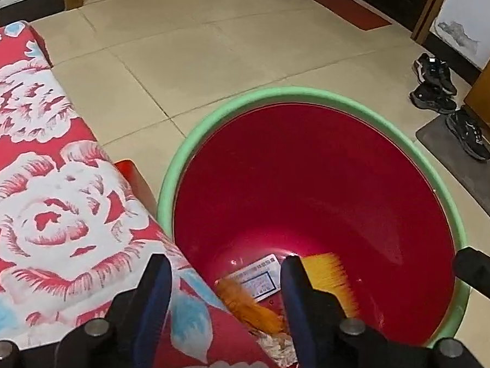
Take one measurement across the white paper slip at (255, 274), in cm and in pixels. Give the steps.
Actual span ≈ 4.8 cm
Opposite edges: (250, 263), (267, 296)
Span in pixels = √((267 − 250)² + (296 − 263)²) = 37 px
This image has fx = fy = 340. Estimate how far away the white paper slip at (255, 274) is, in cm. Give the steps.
Distance from the camera = focal length × actual span / span in pixels = 340 × 4.8 / 37 = 44.1 cm
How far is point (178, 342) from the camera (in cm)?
13.0
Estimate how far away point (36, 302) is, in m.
0.13
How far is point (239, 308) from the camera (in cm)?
37.7
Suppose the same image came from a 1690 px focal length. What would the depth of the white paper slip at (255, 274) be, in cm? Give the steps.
Distance from the camera = focal length × actual span / span in pixels = 1690 × 4.8 / 37 = 219.2 cm
